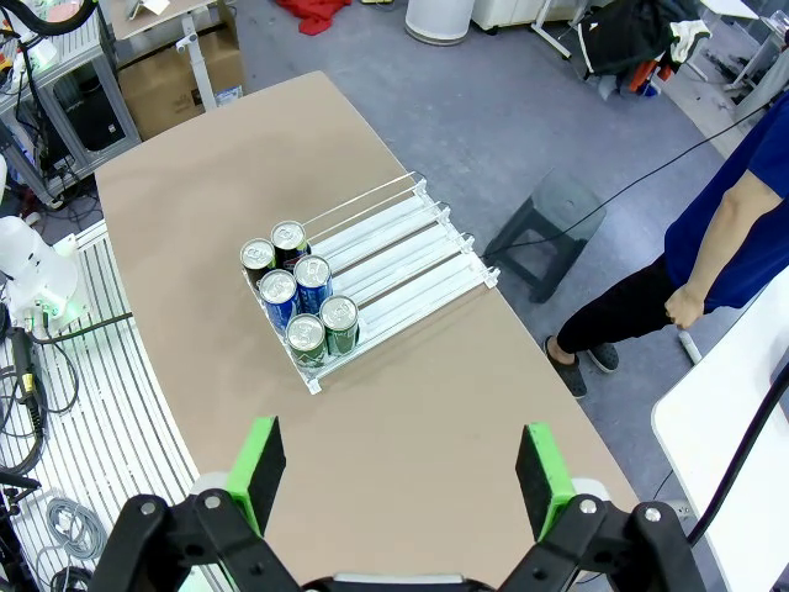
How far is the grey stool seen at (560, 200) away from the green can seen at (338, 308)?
approx. 117.5 centimetres
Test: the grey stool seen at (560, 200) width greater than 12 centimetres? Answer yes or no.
yes
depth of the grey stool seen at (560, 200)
approx. 148.0 centimetres
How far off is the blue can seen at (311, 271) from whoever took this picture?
approx. 60.9 centimetres
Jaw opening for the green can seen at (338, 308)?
approx. 4.4 centimetres
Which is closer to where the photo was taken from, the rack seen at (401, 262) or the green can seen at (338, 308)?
the green can
